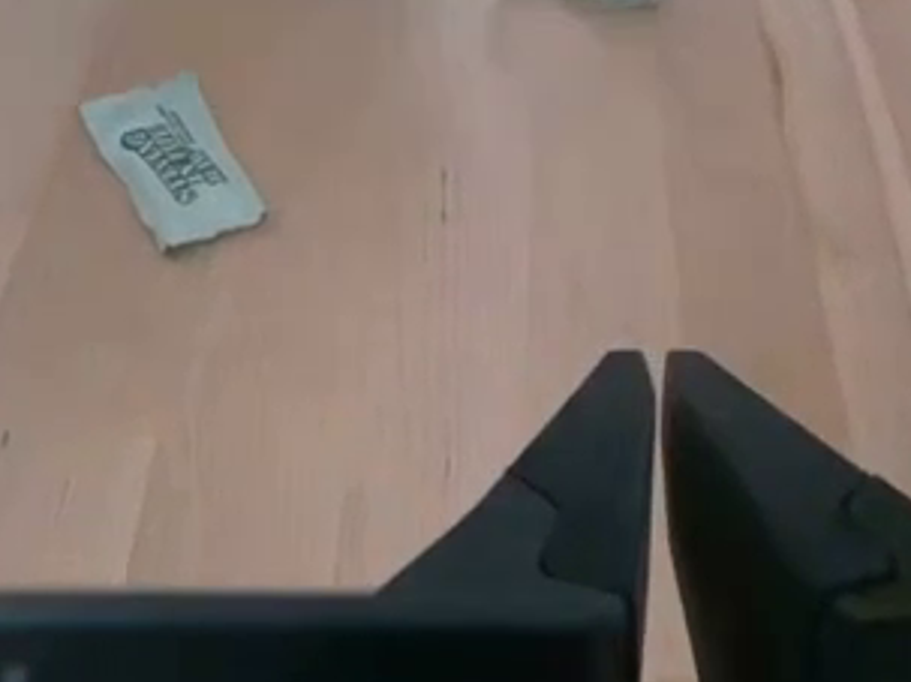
the light green Stevia packet at (154,130) width, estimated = 31 mm
